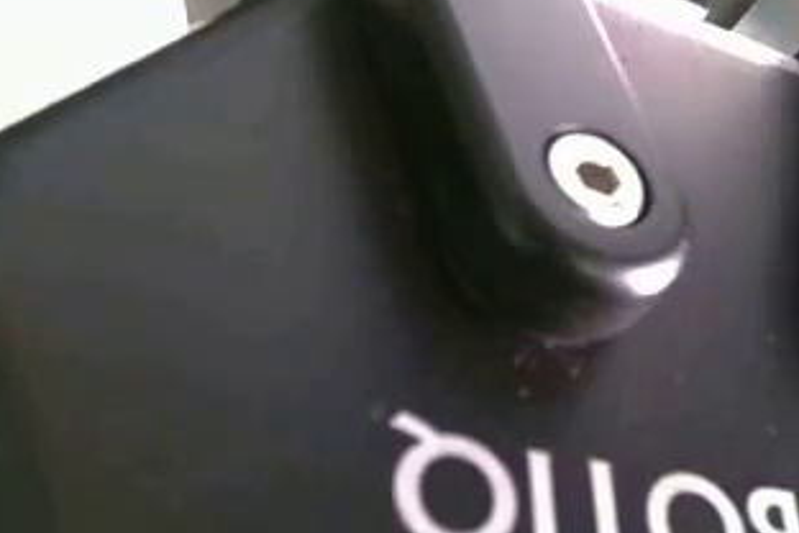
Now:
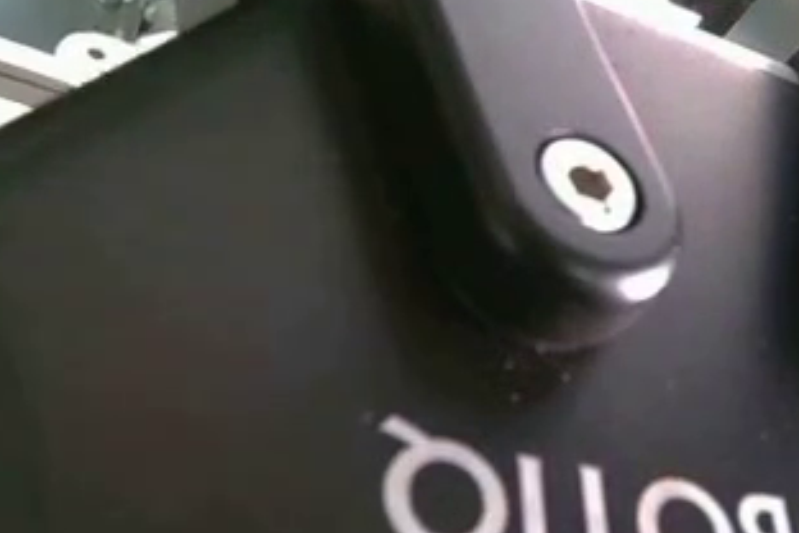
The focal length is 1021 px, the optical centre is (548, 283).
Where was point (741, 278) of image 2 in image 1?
moved
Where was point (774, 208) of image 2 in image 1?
moved
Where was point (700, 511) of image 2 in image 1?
moved
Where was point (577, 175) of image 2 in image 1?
moved
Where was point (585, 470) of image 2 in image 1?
moved
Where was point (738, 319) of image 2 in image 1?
moved
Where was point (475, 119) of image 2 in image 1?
moved
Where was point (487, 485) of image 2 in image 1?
moved
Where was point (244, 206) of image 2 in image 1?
moved
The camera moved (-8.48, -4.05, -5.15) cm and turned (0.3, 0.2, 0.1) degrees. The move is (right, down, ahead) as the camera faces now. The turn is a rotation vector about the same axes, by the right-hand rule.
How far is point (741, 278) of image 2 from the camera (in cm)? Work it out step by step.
In image 1: it moved, so can't triangulate
Depth by eye ≈ 9.0 cm
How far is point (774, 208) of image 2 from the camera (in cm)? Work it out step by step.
In image 1: it moved, so can't triangulate
Depth by eye ≈ 9.7 cm
